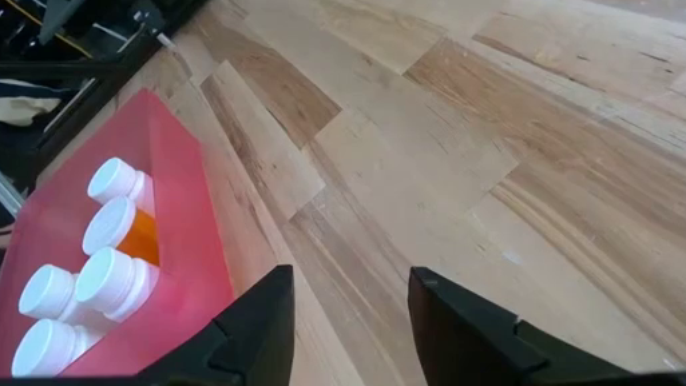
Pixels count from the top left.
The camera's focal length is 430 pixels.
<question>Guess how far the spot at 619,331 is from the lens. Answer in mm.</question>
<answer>Looks like 163 millimetres.</answer>
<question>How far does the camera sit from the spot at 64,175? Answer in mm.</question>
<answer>Roughly 401 millimetres from the viewpoint.</answer>
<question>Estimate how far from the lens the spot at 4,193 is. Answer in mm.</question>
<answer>Roughly 621 millimetres.</answer>
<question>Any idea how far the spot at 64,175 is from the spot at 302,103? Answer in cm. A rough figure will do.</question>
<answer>Roughly 25 centimetres.</answer>
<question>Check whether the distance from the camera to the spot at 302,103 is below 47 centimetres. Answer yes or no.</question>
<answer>Yes.</answer>
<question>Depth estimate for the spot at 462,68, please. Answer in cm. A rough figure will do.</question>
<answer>The camera is 28 centimetres from the spot at 462,68.</answer>
